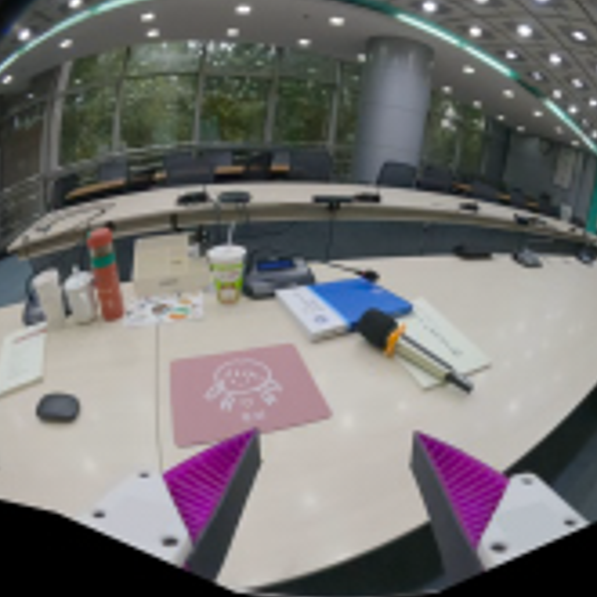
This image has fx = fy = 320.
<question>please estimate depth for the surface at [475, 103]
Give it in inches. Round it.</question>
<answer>226</answer>
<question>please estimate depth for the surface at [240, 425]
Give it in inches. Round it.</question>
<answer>18</answer>
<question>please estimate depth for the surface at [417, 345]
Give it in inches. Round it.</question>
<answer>23</answer>
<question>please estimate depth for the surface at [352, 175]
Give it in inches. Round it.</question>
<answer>177</answer>
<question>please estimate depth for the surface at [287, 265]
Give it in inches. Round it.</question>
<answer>36</answer>
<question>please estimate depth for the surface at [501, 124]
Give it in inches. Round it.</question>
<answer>276</answer>
